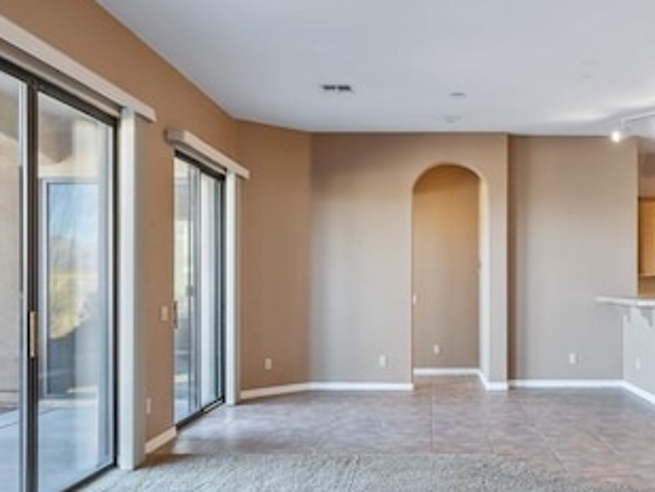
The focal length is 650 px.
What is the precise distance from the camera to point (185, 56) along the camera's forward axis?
17.5 feet

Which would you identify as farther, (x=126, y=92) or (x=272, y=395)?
(x=272, y=395)

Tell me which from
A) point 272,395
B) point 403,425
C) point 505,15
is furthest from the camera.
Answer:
point 272,395

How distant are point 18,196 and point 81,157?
0.99 m

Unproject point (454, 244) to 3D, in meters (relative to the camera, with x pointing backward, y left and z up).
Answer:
(-9.36, -1.88, 0.01)

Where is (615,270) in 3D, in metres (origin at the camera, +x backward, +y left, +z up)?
(-7.62, -3.58, -0.30)

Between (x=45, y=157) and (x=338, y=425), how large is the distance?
126 inches

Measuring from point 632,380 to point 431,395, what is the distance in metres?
2.38

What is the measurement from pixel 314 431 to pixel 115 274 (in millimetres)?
2140

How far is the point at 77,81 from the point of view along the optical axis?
13.4ft

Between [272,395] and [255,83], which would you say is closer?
[255,83]

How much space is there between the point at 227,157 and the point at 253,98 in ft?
2.35

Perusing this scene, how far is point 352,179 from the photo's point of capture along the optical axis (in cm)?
805

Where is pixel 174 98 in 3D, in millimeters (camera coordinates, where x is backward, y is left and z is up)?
(-5708, 1210, 1203)

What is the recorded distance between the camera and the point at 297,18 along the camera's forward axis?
4389 mm

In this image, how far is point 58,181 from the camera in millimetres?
4654

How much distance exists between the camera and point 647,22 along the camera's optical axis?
4101mm

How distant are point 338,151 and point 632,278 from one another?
397 cm

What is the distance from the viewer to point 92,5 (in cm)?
429

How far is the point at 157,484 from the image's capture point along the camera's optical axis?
168 inches

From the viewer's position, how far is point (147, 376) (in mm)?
5057

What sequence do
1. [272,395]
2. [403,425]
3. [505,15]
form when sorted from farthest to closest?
[272,395]
[403,425]
[505,15]

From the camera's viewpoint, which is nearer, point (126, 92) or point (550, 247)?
point (126, 92)
